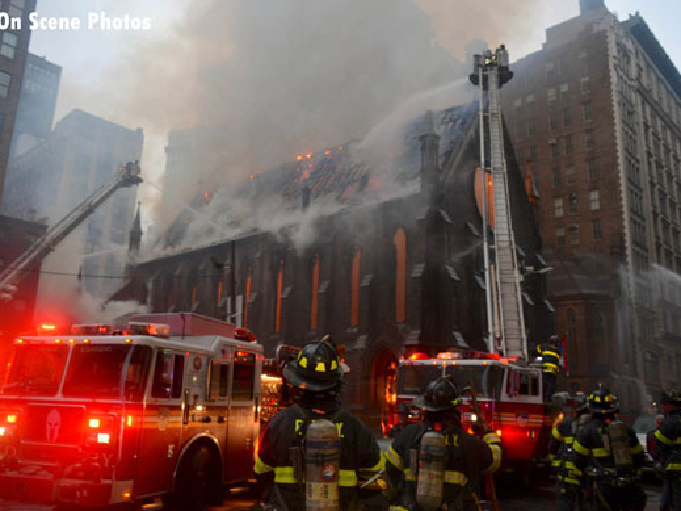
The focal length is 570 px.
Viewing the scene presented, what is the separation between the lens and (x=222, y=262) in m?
39.4

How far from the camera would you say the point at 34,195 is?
71247 millimetres

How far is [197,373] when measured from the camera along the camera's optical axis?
8.36 meters

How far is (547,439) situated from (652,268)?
45.9 metres

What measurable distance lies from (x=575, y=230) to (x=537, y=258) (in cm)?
1826

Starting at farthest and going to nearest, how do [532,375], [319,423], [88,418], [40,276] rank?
[40,276] > [532,375] > [88,418] > [319,423]

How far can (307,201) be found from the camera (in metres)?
34.9

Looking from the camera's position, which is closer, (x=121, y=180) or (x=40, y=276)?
(x=121, y=180)

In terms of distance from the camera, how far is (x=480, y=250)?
31.1 m

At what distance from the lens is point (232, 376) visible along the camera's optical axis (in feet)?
30.3

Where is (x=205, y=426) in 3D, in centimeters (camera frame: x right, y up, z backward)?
(-202, -255, -847)

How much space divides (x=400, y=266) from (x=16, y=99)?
96.6 feet

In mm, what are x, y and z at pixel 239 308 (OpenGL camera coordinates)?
(-6693, -3473, -37532)

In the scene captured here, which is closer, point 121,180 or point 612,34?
point 121,180

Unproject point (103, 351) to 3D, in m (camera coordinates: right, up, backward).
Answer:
(-3.21, -1.29, -7.60)

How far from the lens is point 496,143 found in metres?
20.5

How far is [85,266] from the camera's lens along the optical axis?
62706 mm

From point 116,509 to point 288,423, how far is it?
5935 mm

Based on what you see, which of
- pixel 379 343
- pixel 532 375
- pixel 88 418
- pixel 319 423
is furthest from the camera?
pixel 379 343

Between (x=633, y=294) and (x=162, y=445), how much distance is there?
47.9 metres

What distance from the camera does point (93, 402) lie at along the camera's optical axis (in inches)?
282

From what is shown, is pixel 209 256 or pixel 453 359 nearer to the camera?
pixel 453 359

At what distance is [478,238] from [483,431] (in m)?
27.1
